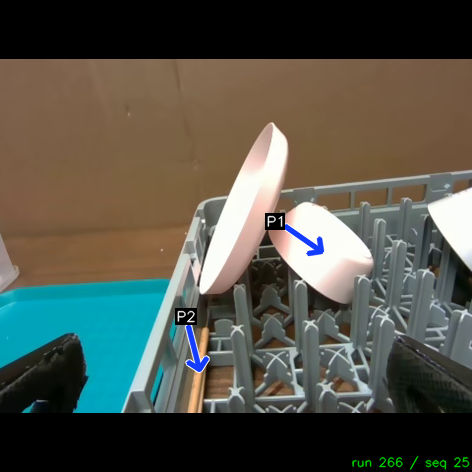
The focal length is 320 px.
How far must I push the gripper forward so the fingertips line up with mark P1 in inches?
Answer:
about 7.7in
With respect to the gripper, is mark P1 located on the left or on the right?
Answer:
right
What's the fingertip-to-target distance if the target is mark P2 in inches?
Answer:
about 8.1in
